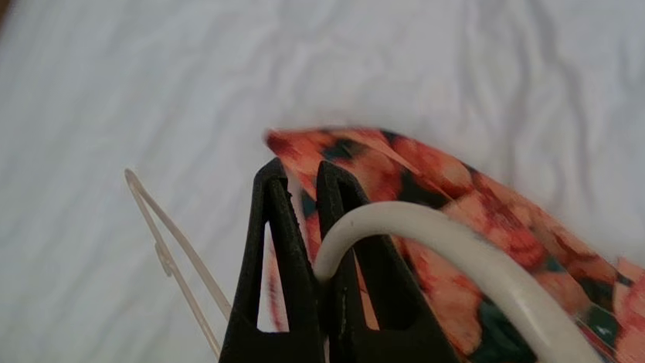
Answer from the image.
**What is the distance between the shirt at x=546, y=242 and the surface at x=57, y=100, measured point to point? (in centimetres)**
around 55.5 centimetres

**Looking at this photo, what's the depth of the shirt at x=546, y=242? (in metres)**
around 0.377 metres

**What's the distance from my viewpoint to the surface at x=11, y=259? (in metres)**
around 0.581 metres

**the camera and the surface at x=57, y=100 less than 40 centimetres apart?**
no

